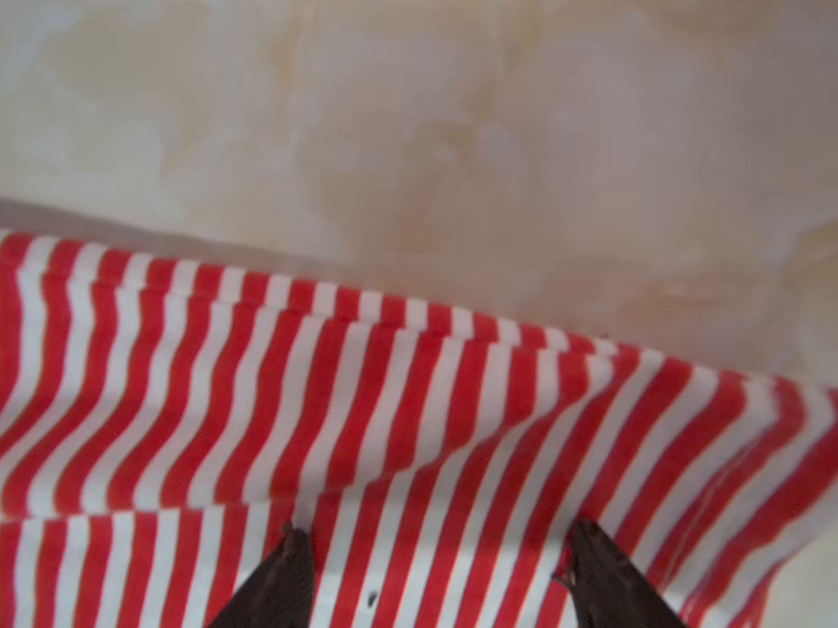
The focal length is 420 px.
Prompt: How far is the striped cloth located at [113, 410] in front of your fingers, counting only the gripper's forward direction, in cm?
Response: 0.8 cm

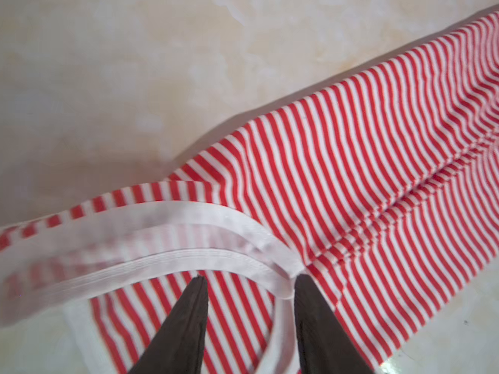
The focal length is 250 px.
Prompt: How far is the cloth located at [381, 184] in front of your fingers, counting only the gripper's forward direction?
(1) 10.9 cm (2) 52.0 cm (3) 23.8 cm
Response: 1

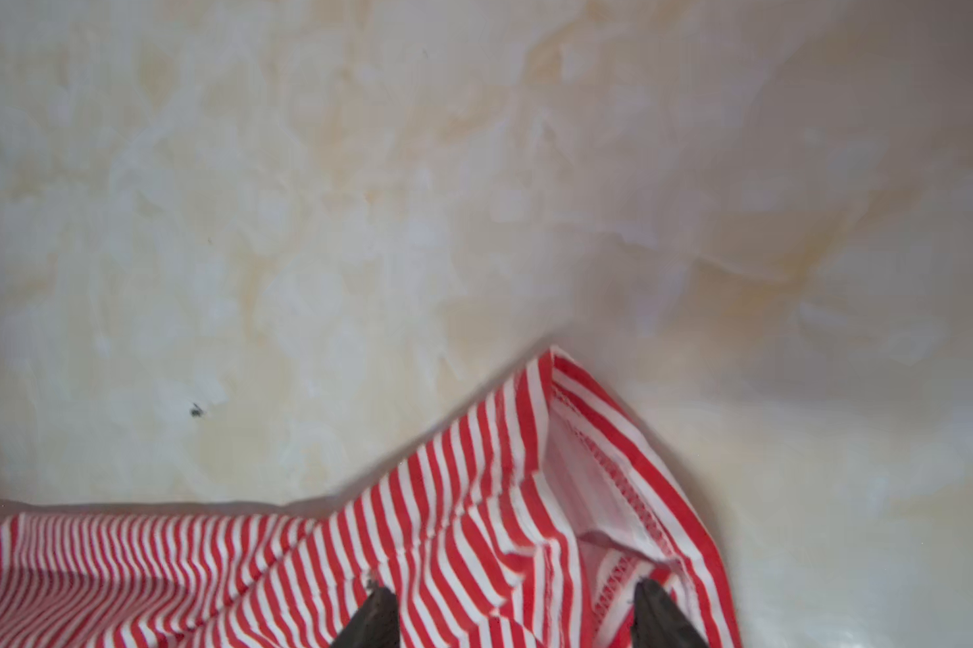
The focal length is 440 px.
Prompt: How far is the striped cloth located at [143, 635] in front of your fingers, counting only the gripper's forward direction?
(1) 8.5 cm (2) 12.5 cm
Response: 1

